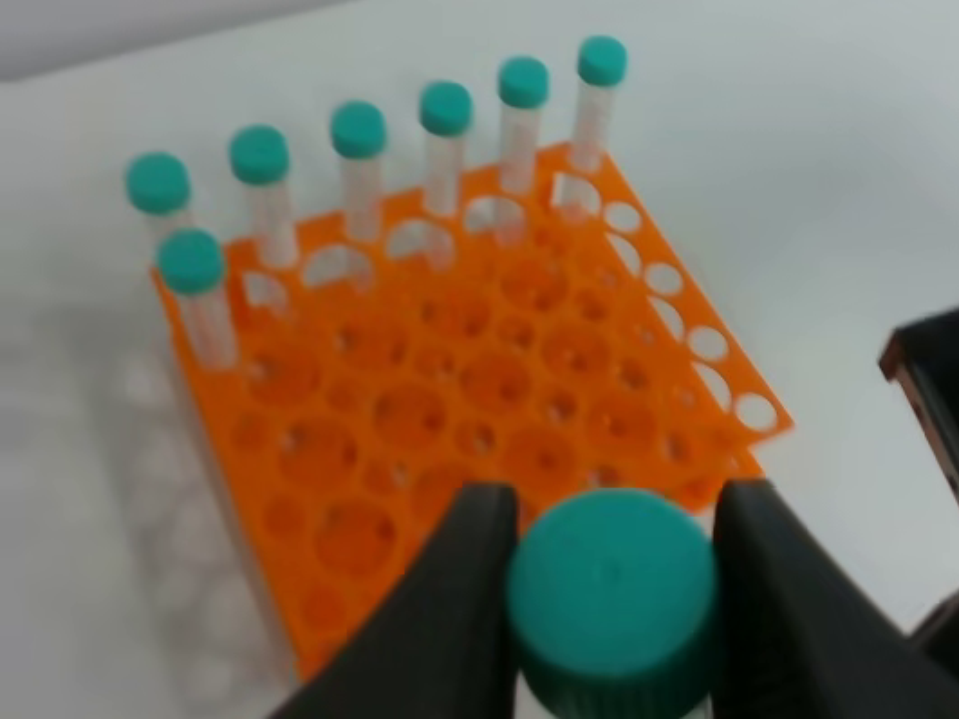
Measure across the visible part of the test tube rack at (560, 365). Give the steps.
Actual span ≈ 21.7 cm
Edges: (222, 477), (689, 278)
Span in pixels = √((689 − 222)² + (477 − 278)²) = 508 px
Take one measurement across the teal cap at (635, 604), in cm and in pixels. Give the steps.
Actual span ≈ 1.9 cm
Edges: (508, 604), (716, 604)
Span in pixels = 716 − 508 = 208 px
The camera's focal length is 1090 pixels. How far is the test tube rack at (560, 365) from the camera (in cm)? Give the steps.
Depth = focal length × actual span ÷ span in pixels = 1090 × 21.7 ÷ 508 = 46.6 cm
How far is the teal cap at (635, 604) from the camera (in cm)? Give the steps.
Depth = focal length × actual span ÷ span in pixels = 1090 × 1.9 ÷ 208 = 10.0 cm
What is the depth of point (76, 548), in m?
0.410
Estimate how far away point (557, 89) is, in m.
0.584
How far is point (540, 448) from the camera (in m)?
0.425
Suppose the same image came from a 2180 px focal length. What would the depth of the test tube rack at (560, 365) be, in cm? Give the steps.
Depth = focal length × actual span ÷ span in pixels = 2180 × 21.7 ÷ 508 = 93.1 cm
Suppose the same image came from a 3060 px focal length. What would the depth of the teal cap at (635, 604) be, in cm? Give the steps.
Depth = focal length × actual span ÷ span in pixels = 3060 × 1.9 ÷ 208 = 28.0 cm
